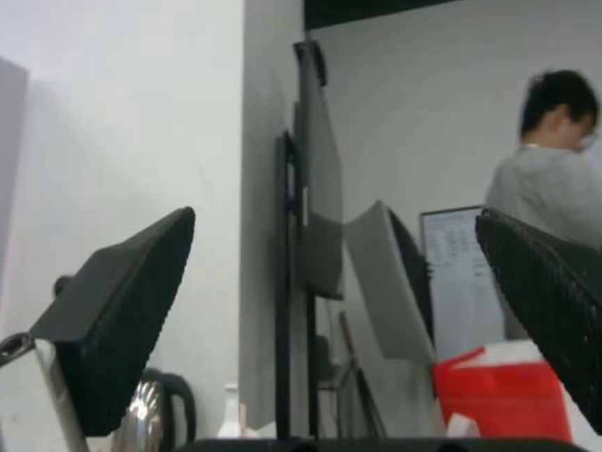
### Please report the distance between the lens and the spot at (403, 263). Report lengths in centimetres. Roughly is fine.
Roughly 173 centimetres.

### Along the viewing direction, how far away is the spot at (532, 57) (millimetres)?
Roughly 3095 millimetres.

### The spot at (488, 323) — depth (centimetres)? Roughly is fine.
Roughly 249 centimetres.

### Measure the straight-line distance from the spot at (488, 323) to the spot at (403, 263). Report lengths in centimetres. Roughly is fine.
Roughly 124 centimetres.

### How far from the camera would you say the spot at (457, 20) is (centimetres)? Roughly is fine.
Roughly 333 centimetres.

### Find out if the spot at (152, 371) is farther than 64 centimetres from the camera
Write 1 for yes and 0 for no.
1

